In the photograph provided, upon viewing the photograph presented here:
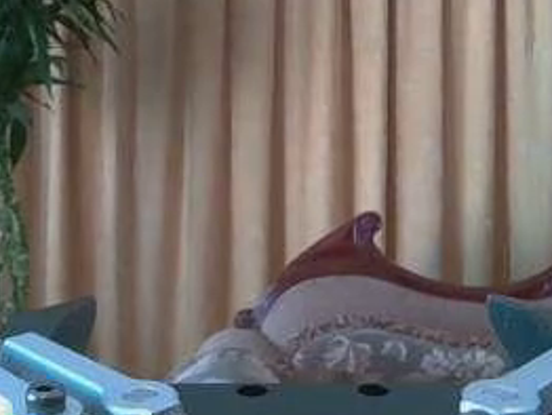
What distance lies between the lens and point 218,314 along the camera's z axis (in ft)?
9.145

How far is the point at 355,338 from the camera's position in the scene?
1916mm

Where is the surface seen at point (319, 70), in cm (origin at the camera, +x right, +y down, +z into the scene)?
(13.9, -44.8, 268.0)

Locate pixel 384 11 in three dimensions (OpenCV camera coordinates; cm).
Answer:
(35.0, -63.4, 264.2)

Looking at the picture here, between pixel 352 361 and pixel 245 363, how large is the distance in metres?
0.242

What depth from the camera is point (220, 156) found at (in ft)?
9.027

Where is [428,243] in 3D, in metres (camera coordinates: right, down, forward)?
(0.483, 0.109, 2.674)

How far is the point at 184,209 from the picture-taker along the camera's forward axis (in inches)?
109.47

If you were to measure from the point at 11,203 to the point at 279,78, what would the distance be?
0.990 metres

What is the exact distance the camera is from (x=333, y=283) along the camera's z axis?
2146 millimetres

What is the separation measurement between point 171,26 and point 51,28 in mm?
667

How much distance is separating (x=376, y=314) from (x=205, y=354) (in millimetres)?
438

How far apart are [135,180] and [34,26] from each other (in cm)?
87.2

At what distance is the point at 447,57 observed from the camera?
2.643 m

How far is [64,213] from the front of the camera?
9.094ft

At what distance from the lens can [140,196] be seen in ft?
9.092

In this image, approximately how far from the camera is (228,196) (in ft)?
9.076

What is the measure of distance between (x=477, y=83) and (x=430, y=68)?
6.02 inches
